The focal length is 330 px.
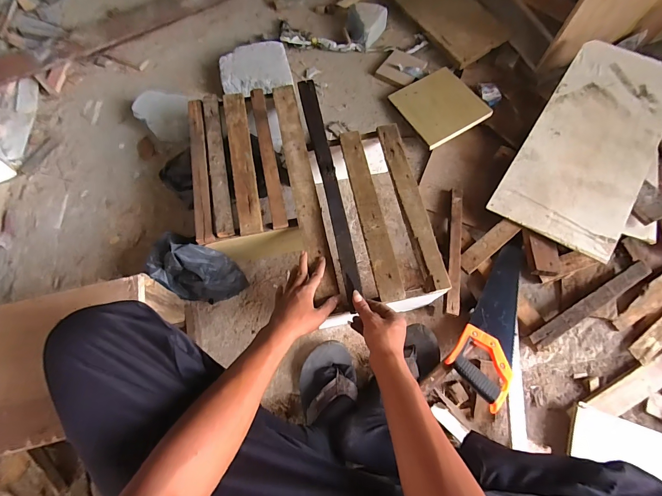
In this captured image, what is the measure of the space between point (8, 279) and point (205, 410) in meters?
0.757

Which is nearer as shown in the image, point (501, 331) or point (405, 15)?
point (501, 331)

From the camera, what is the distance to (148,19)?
1.069 meters

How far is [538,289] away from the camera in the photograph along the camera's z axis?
762 mm

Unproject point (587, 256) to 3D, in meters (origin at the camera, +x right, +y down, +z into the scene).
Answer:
(0.580, 0.018, 0.740)

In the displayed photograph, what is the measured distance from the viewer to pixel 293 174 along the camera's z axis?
27.18 inches

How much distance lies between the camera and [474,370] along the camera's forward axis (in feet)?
2.076

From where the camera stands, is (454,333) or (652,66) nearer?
(454,333)

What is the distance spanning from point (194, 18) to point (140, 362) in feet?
3.964

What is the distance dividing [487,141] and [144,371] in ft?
3.027

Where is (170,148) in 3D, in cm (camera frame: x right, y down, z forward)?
(-44.9, -27.8, 91.9)

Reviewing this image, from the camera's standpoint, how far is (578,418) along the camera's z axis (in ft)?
2.207

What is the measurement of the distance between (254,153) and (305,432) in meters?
0.557

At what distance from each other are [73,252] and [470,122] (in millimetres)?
1059

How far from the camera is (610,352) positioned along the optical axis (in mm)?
722

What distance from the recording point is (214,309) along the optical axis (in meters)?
0.752

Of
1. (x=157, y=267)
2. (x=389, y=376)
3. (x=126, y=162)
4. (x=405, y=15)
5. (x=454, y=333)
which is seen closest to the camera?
(x=389, y=376)

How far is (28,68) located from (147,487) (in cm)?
126.3

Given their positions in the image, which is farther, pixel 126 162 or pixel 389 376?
pixel 126 162

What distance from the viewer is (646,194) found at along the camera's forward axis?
74.0 centimetres

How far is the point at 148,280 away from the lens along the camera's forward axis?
576mm

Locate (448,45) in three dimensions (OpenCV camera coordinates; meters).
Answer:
(0.369, -0.636, 1.028)

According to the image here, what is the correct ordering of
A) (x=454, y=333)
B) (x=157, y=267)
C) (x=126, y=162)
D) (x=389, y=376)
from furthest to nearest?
1. (x=126, y=162)
2. (x=454, y=333)
3. (x=157, y=267)
4. (x=389, y=376)
